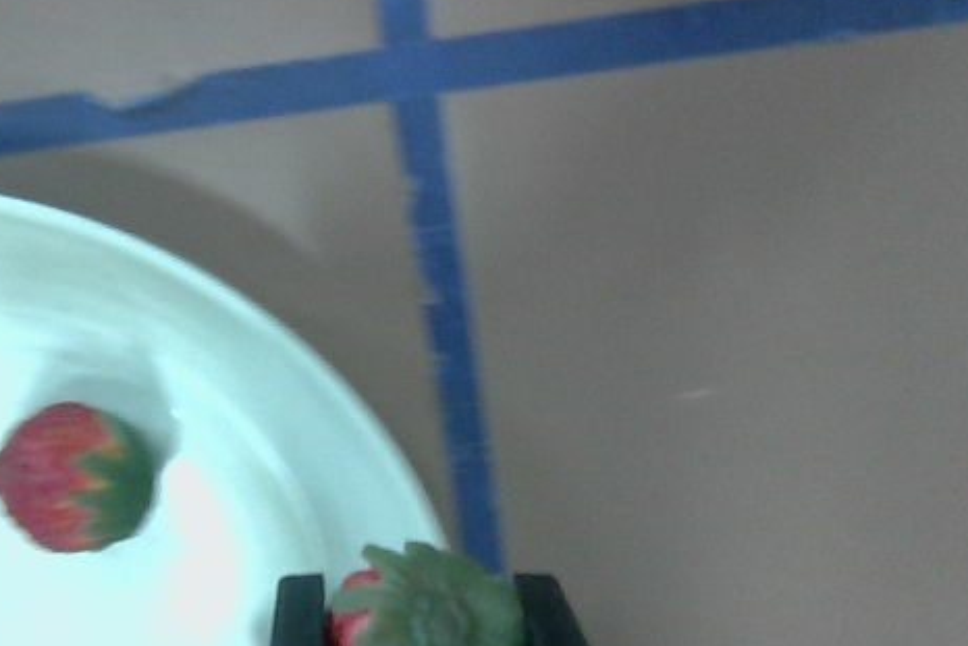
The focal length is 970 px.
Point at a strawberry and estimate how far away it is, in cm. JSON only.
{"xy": [73, 472], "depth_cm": 19.5}
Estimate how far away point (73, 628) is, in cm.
23.4
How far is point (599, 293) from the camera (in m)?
0.20
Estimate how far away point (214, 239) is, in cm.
20.2
